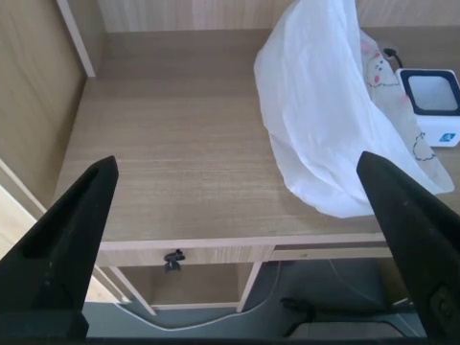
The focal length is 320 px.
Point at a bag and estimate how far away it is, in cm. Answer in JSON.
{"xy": [337, 111], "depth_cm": 35.2}
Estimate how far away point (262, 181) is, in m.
0.443
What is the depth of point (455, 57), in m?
0.610
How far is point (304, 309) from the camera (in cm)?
99.3
